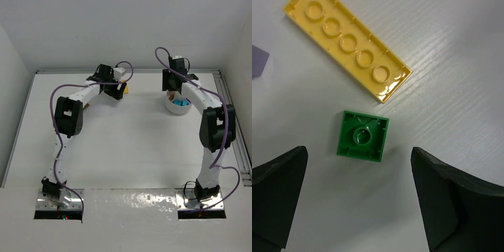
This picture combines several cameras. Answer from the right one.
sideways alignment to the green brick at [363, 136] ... Right by 4 millimetres.
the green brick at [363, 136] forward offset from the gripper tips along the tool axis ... 7 millimetres.
